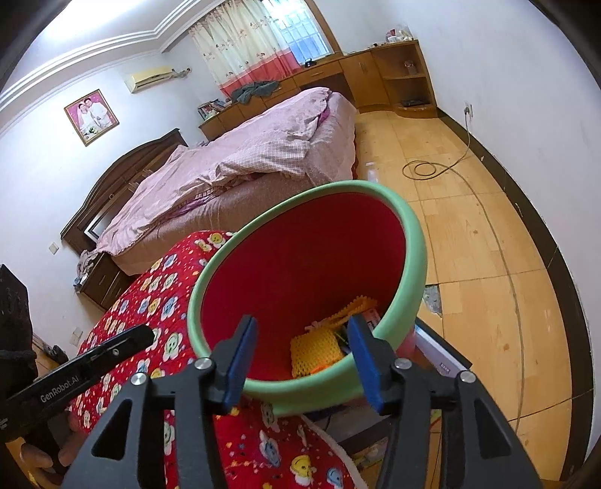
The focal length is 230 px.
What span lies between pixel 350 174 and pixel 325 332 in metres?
0.946

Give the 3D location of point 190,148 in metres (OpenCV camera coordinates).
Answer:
(-1.532, -1.565, 2.638)

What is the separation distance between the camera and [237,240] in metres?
0.300

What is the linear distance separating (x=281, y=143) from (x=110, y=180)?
2241 millimetres

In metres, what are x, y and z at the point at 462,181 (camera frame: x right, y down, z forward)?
(0.867, -0.429, 0.967)

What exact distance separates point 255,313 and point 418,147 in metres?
1.653

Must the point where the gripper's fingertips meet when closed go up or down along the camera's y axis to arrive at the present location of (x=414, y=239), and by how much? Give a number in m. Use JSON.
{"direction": "up", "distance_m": 0.053}

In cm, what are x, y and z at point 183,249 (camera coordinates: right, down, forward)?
(-22.4, -2.2, 39.9)

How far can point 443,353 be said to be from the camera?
0.311 m

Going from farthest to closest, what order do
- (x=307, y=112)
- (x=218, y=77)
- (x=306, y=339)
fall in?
(x=218, y=77) → (x=307, y=112) → (x=306, y=339)

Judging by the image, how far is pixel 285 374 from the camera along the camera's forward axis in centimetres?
30.4

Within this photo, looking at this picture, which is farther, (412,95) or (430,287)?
(412,95)

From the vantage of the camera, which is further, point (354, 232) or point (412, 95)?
point (412, 95)

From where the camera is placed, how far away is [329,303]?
0.395m

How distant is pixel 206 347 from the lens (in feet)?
0.616

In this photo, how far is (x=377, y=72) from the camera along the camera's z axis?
1787 mm

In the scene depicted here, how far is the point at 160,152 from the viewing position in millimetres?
2278

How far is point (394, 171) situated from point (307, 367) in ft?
4.332

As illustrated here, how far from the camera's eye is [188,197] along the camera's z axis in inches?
37.21

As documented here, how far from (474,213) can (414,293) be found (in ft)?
3.315

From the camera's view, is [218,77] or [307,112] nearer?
[307,112]

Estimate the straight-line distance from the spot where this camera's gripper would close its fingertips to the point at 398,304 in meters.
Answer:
0.061

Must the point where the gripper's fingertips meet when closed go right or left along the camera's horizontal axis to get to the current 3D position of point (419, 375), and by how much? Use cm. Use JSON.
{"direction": "right", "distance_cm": 4.0}

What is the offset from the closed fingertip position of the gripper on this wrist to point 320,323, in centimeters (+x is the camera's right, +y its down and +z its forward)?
(3.2, 7.0, 26.2)

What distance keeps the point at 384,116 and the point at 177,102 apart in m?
2.946

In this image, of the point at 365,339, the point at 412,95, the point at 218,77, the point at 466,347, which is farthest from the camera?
the point at 218,77

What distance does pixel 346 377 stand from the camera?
0.130 meters
